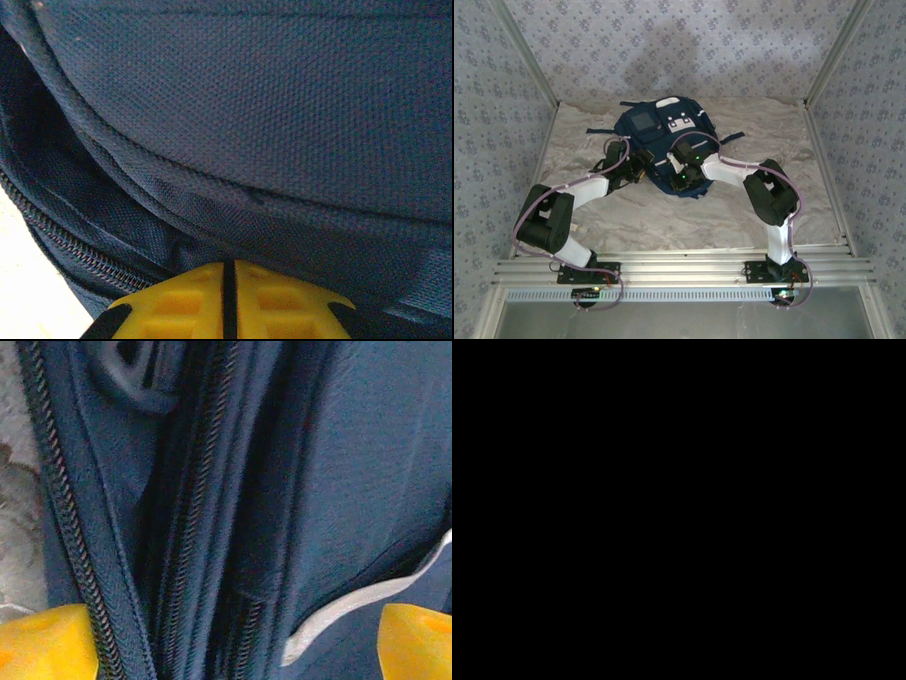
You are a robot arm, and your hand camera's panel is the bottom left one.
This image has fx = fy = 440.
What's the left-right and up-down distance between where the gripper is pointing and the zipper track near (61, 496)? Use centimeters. left by 3.3 cm, up by 3.2 cm
